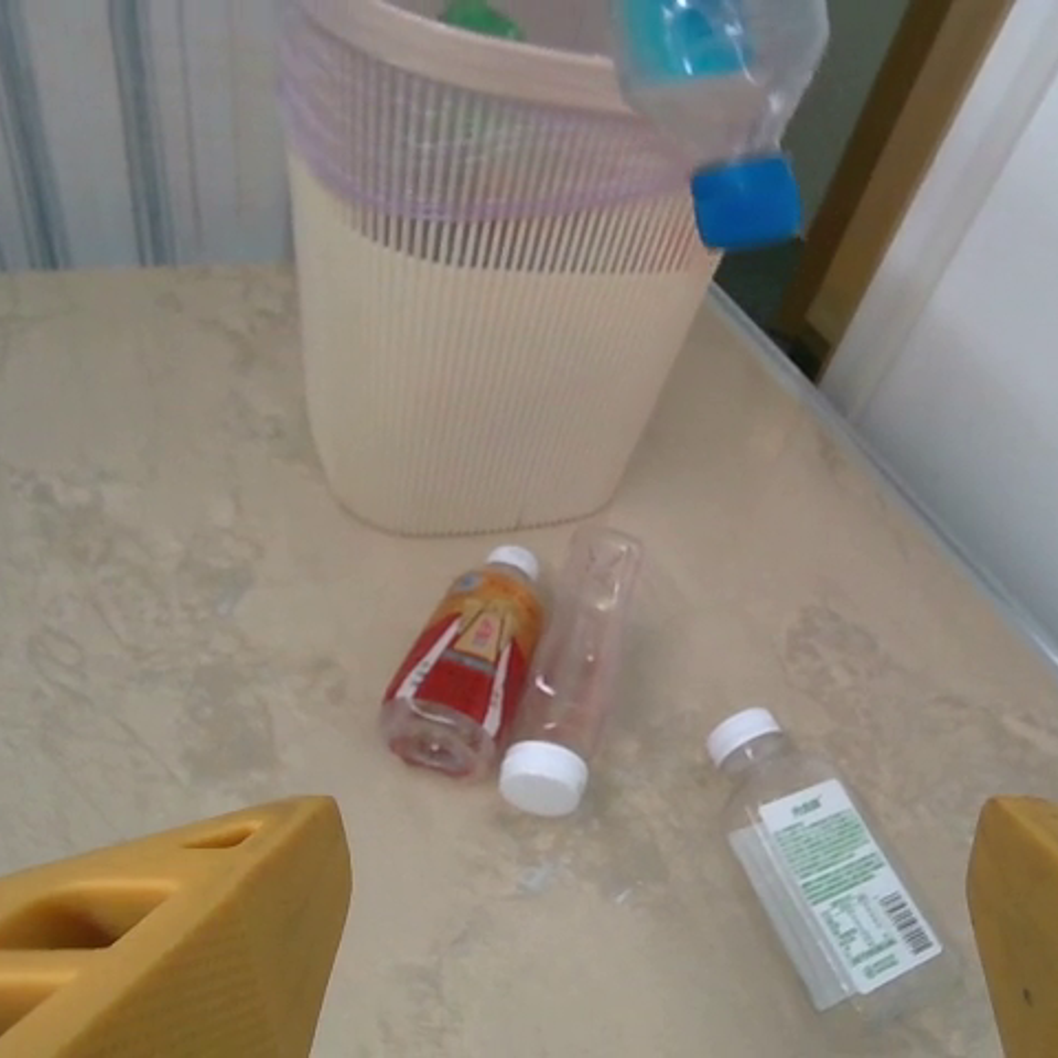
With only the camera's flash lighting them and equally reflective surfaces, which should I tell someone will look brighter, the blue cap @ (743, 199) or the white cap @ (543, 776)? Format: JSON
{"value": "the blue cap"}
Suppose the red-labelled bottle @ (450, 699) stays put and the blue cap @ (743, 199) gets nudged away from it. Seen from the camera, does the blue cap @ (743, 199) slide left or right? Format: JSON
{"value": "right"}
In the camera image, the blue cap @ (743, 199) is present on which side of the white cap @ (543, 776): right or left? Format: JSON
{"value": "right"}
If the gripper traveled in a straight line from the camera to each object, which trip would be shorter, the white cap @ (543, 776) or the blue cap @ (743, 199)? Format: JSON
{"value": "the blue cap"}
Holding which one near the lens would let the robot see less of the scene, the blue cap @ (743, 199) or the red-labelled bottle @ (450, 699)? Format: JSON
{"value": "the red-labelled bottle"}
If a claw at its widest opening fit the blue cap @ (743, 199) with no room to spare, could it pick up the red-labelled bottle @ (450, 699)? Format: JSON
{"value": "no"}
